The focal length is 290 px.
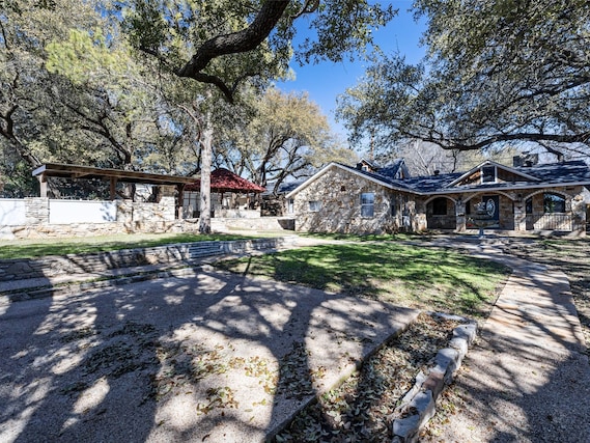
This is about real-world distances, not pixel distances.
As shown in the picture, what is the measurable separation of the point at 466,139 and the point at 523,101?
2143 millimetres

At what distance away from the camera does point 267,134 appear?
27.9 m

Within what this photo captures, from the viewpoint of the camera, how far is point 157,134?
75.0 ft

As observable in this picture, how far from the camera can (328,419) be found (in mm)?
2179

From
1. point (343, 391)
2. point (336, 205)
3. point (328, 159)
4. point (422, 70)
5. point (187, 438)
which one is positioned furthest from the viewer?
point (328, 159)

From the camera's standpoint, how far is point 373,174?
62.0 feet

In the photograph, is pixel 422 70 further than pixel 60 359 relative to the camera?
Yes

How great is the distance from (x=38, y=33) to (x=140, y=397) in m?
19.2

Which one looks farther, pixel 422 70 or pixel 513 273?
pixel 422 70

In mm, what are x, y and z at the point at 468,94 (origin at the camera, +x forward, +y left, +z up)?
(8002, -4943, 3601)

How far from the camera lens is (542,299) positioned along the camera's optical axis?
16.4 ft

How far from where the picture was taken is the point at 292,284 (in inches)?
239

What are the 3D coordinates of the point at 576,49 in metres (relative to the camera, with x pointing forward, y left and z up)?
(5.92, -6.04, 3.69)

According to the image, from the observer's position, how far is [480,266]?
7961mm

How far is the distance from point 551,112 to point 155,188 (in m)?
24.3

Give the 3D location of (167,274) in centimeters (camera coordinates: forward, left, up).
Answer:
(713, 305, -127)

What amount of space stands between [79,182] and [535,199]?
110 ft

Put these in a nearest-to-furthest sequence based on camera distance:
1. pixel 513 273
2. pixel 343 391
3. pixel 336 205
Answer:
1. pixel 343 391
2. pixel 513 273
3. pixel 336 205

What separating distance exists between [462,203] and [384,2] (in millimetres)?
15881

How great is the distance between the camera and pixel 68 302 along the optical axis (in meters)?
5.06

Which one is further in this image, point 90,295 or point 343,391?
point 90,295

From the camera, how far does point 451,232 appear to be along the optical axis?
1850 cm

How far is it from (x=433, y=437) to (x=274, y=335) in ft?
6.58
